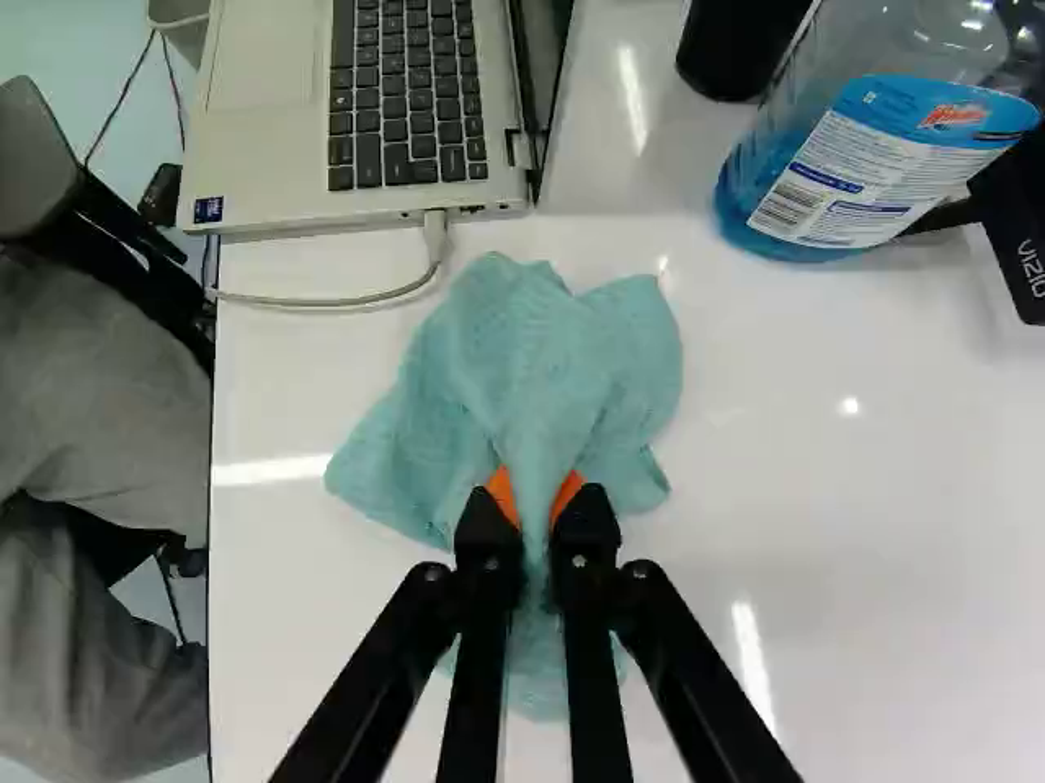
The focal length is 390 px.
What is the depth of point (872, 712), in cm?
19.6
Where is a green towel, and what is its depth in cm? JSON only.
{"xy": [539, 358], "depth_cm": 15.8}
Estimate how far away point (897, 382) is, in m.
0.236
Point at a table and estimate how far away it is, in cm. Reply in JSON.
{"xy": [848, 555], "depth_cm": 21.3}
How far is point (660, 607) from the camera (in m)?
0.111
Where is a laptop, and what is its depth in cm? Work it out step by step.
Location: (280, 147)
Endpoints: (191, 120), (521, 120)
Apparent size = 521 - 191 = 330 px
Physical size ≈ 21.7 cm
Distance = focal length · physical size / apparent size = 390 · 21.7 / 330 = 25.6 cm
